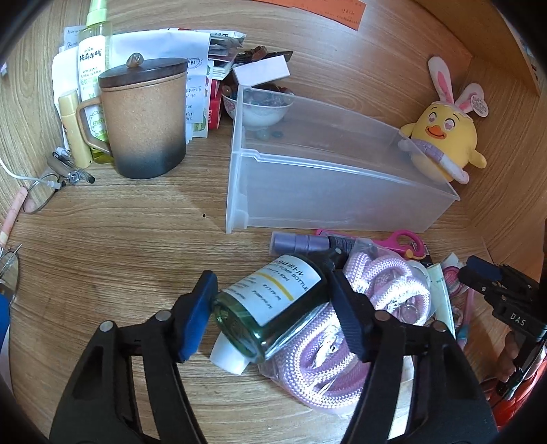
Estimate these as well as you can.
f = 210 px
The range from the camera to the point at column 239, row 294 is 8.5 cm.
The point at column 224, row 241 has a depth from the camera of 16.6 cm.
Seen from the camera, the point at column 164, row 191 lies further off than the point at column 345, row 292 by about 9.5 cm.
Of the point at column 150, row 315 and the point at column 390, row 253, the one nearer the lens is the point at column 150, row 315.
